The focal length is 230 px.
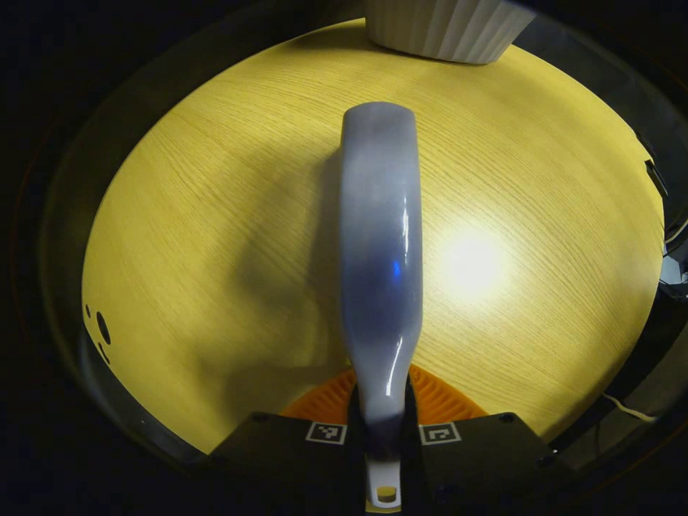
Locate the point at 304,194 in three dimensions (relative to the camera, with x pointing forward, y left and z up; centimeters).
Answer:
(15.5, 2.9, 5.0)

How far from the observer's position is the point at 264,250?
0.160 m

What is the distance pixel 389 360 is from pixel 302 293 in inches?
3.46

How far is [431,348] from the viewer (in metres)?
0.148

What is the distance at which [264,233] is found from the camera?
6.28 inches

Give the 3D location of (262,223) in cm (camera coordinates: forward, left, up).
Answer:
(15.9, 6.0, 2.9)

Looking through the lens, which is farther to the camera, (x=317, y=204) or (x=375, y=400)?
(x=317, y=204)

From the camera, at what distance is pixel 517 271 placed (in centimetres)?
13.9

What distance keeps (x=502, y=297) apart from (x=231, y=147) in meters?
0.266

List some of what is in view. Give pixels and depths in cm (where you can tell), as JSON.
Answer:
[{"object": "broom", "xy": [380, 251], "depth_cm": 8.6}, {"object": "bin", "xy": [446, 29]}]

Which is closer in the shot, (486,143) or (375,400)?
(375,400)

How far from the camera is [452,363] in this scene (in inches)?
5.76

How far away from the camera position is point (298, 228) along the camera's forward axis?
156mm

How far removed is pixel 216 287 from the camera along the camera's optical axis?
166 mm

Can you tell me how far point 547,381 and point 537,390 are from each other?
0.016m

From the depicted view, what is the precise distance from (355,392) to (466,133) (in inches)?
8.66

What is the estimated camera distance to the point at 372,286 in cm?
8.7
